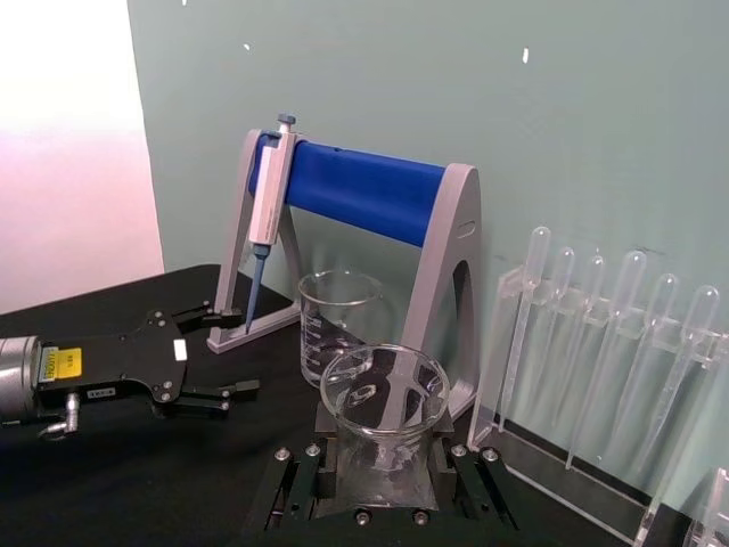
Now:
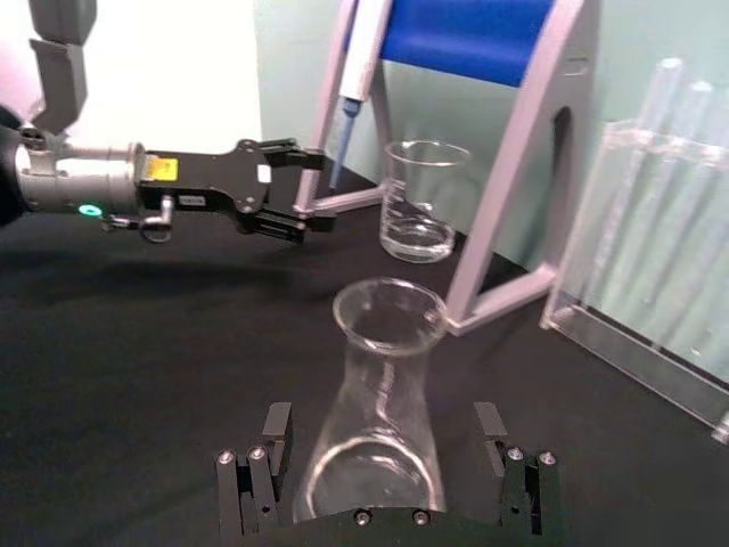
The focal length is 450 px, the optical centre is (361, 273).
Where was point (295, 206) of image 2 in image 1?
[209, 342]
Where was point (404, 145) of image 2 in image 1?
[315, 275]
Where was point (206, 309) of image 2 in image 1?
[120, 494]
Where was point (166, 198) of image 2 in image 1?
[71, 398]
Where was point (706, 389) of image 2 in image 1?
[615, 497]
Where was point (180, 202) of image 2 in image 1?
[87, 396]
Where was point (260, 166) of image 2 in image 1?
[175, 342]
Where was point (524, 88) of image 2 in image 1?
[426, 248]
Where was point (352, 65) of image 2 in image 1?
[259, 213]
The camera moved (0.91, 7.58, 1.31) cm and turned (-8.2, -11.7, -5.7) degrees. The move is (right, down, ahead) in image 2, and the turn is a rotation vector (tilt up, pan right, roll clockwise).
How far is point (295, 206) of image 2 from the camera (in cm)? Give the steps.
Match in image 1: (209, 342)
Lens distortion: small
With the camera's turn undone = (209, 342) rotated by (8.2, 11.7, 5.7) degrees = (304, 265)
Disparity in y = 265 − 206 = 59 px
Pixels from centre = 265 − 273 = -8 px
Depth = (focal length × move down − pixels from centre × move ahead) / disparity = (450 × 7.58 − (-8) × 1.31) / 59 = (3411 − (-10.48)) / 59 = 3421.48 / 59 = 58.0 cm
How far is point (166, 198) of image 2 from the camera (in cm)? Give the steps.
Match in image 1: (71, 398)
Lens distortion: small
With the camera's turn undone = (71, 398) rotated by (8.2, 11.7, 5.7) degrees = (186, 301)
Disparity in y = 301 − 198 = 103 px
Pixels from centre = 301 − 273 = 28 px
Depth = (focal length × move down − pixels from centre × move ahead) / disparity = (450 × 7.58 − 28 × 1.31) / 103 = (3411 − 36.68) / 103 = 3374.32 / 103 = 32.8 cm
